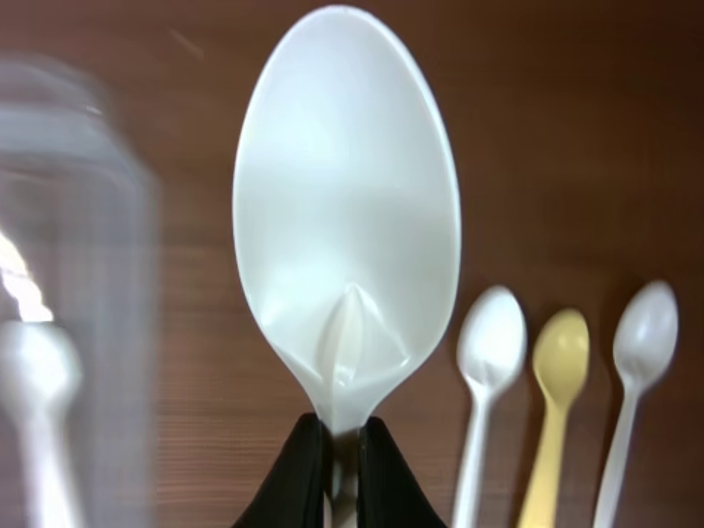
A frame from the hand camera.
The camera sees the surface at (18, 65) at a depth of 28.1 centimetres.
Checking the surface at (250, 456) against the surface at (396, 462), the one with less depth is the surface at (396, 462).
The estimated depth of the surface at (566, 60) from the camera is 31.7 centimetres.
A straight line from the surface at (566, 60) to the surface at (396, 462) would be 32.5 centimetres long.
